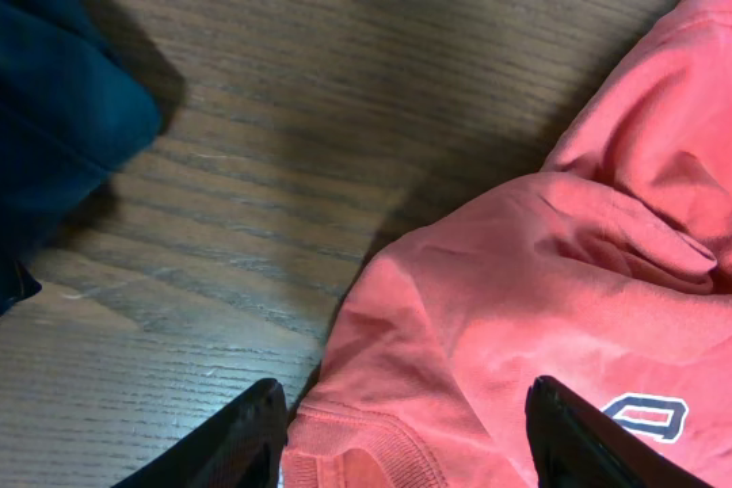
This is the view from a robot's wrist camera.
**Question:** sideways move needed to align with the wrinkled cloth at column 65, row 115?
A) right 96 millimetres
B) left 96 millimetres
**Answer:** B

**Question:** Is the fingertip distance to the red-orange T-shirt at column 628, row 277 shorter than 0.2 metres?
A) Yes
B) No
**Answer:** A

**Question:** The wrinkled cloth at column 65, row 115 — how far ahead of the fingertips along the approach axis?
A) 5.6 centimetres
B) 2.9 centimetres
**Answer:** A

